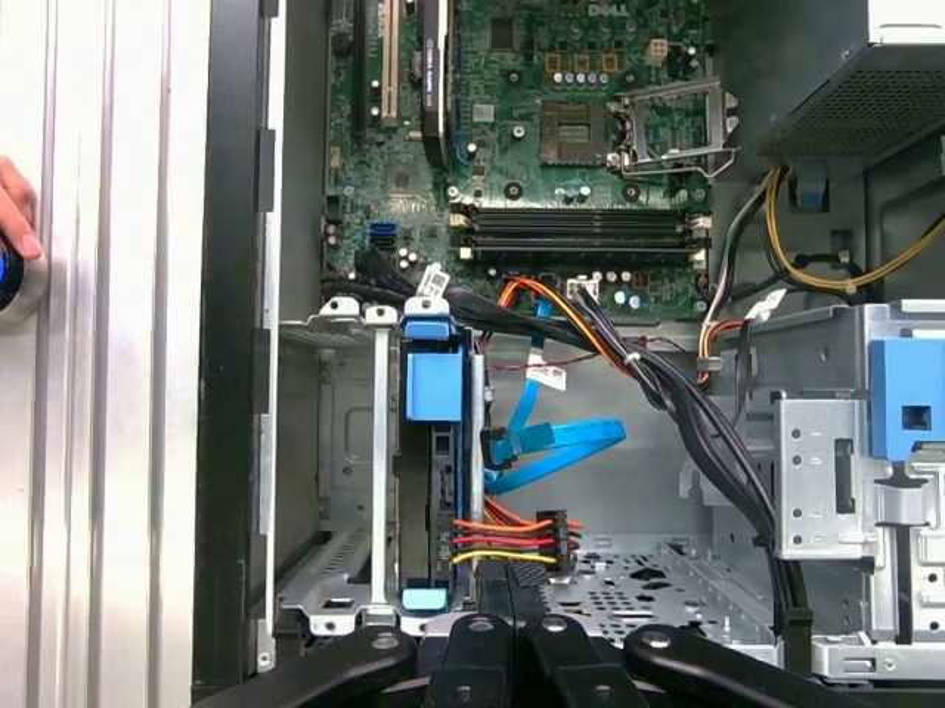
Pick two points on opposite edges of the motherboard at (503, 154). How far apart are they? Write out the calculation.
True size ≈ 24.0 cm
Endpoints: (328, 148), (712, 162)
Apparent size = sqrt((712 - 328)^2 + (162 - 148)^2) = 384 px
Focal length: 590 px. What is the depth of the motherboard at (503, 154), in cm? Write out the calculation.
Depth = focal length * true size / apparent size = 590 * 24.0 / 384 = 36.9 cm
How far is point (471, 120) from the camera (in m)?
0.38
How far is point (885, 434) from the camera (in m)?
0.21
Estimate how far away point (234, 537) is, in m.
0.21
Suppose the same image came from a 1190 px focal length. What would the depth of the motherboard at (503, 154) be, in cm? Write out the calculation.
Depth = focal length * true size / apparent size = 1190 * 24.0 / 384 = 74.4 cm
